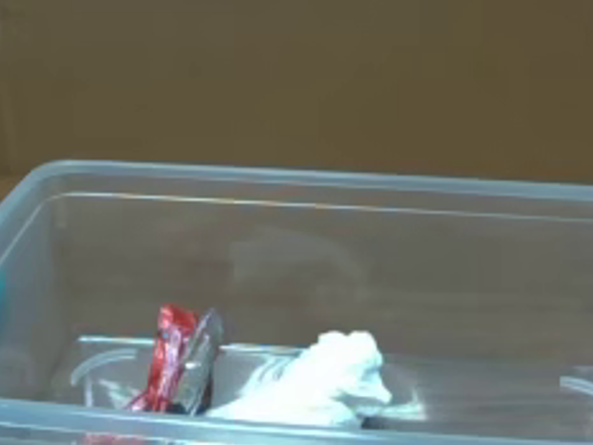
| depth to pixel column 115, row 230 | 41.0 centimeters. |
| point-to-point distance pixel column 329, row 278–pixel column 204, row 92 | 23.8 centimeters. |
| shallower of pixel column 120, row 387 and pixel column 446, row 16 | Pixel column 120, row 387. |
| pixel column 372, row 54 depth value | 60.9 centimeters. |
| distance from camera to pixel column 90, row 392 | 40.0 centimeters. |
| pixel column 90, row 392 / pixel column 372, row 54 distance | 33.3 centimeters. |
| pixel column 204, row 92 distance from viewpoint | 61.2 centimeters. |
